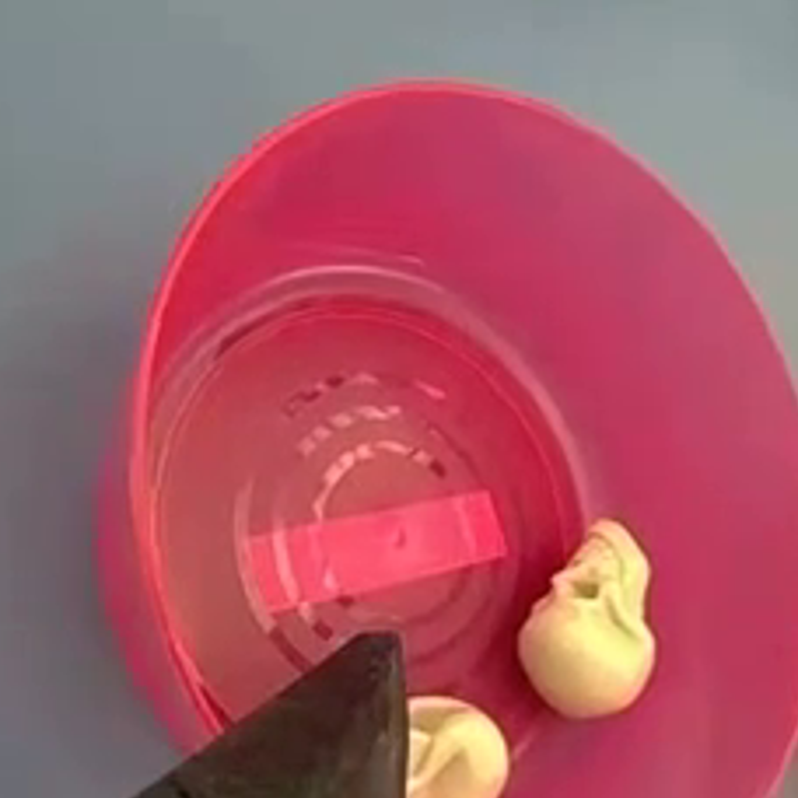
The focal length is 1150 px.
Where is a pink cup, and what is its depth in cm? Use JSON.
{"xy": [460, 365], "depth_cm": 20.8}
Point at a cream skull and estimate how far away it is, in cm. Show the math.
Position in the image: (586, 638)
Edge pixels: (586, 540), (586, 715)
Apparent span = 715 - 540 = 175 px
Real span: about 3.0 cm
Depth = focal length * real span / apparent span = 1150 * 3.0 / 175 = 19.7 cm
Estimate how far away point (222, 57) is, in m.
0.19
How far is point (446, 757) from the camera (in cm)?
16.8
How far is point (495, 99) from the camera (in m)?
0.17
